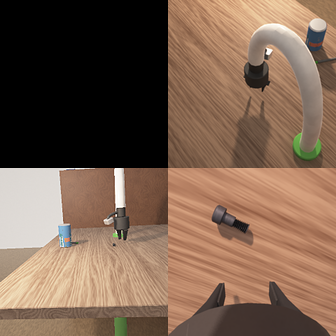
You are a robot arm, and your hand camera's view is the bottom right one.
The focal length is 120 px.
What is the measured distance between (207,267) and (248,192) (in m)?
0.087

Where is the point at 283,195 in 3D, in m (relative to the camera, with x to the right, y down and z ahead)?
(0.028, -0.050, 0.108)

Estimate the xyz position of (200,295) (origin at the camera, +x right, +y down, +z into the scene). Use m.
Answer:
(-0.062, 0.053, 0.144)

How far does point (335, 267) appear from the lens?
138 mm

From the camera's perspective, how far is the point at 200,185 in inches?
3.97

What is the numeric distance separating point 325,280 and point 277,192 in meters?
0.112

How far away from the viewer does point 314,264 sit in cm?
13.6

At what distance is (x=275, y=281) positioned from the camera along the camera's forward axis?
5.57 inches

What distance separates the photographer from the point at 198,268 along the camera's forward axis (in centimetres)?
13.0

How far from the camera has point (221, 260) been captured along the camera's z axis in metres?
0.128

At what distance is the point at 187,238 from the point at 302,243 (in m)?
0.115

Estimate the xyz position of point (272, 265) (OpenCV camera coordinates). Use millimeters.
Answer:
(22, 15, 134)

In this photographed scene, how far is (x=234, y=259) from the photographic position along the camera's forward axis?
0.422 feet

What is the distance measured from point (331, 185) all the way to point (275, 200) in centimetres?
4.9

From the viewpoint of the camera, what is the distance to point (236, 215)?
0.367 ft

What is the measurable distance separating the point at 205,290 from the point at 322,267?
136 mm

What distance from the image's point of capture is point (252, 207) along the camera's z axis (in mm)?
110
